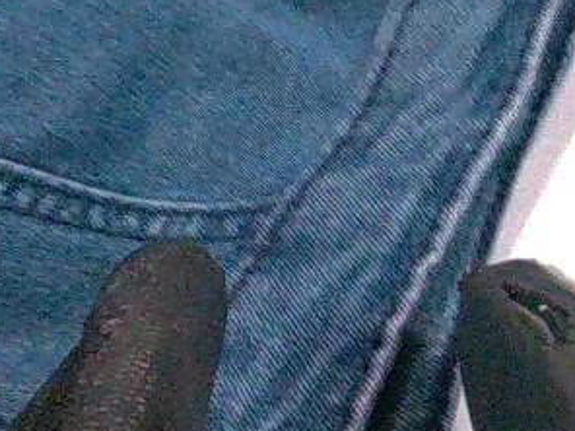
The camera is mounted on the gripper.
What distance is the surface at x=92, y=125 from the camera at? 6.2 inches from the camera.
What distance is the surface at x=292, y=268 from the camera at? 5.7 inches from the camera.
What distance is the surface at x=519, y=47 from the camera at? 6.3 inches from the camera.
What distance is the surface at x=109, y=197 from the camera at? 6.0 inches from the camera.
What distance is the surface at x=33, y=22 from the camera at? 6.3 inches from the camera.
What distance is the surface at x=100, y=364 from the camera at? 2.7 inches from the camera.
